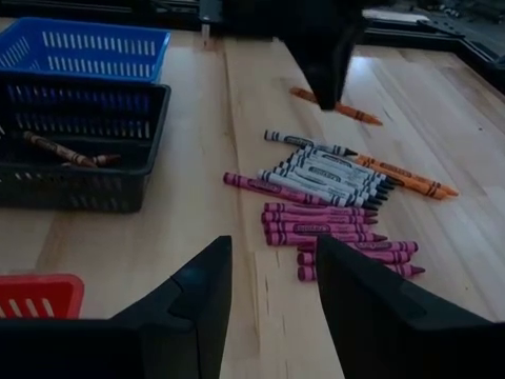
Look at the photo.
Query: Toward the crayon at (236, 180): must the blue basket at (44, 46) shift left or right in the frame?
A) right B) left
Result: A) right
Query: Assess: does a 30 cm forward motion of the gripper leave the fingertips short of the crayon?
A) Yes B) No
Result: B) No
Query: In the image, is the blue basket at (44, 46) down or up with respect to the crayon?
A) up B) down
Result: A) up
